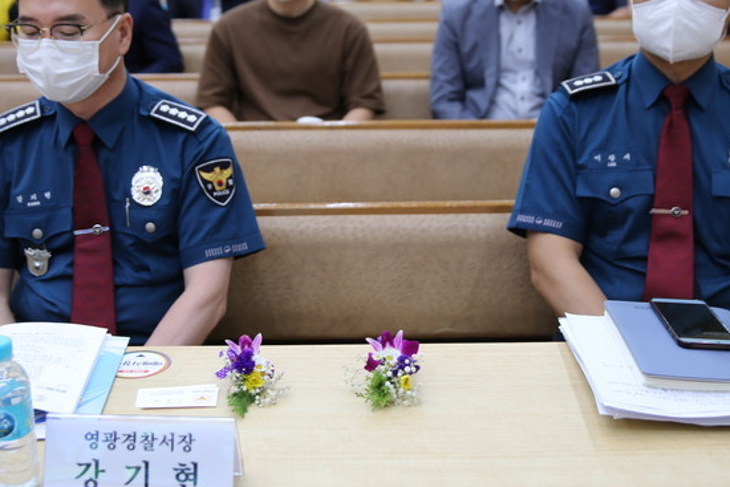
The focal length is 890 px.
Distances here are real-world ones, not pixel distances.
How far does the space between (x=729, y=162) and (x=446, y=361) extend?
2.61 feet

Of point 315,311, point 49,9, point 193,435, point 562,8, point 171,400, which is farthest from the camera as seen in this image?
point 562,8

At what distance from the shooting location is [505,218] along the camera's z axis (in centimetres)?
206

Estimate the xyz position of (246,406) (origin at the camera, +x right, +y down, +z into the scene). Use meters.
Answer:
(-0.18, 0.24, 1.36)

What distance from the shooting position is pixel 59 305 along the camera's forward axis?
1821 millimetres

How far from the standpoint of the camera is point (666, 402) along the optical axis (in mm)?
1310

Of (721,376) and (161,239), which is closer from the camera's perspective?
(721,376)

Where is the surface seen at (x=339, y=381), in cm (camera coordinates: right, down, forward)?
(-4, 22, 145)

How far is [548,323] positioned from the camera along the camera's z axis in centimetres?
209

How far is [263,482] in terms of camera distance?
1.20 m

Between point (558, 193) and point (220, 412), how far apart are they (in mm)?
894

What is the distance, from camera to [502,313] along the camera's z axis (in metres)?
2.08

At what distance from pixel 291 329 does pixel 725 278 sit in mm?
953

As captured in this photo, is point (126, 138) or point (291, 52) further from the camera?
point (291, 52)

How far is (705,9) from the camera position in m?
1.80

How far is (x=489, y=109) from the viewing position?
10.7 ft

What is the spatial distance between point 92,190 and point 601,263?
42.6 inches

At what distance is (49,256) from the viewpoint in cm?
182

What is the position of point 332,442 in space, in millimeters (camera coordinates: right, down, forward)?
(-46, 280, 1283)

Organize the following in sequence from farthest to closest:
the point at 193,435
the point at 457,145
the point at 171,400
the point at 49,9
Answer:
the point at 457,145 → the point at 49,9 → the point at 171,400 → the point at 193,435

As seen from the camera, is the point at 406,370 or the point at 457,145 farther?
the point at 457,145

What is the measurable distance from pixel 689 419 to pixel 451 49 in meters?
2.17

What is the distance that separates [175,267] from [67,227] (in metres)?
0.23
